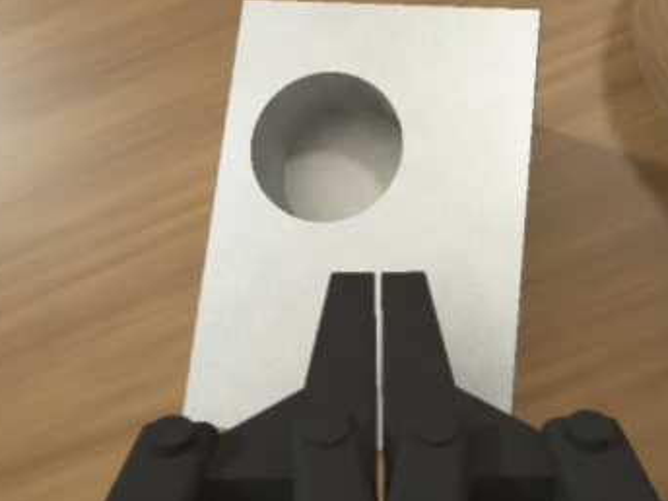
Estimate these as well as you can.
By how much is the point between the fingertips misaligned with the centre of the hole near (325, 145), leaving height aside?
0.040 m

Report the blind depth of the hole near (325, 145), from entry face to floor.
0.026 m

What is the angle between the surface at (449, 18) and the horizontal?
1 deg

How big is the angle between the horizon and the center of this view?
76 deg

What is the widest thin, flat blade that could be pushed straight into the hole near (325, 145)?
0.029 m

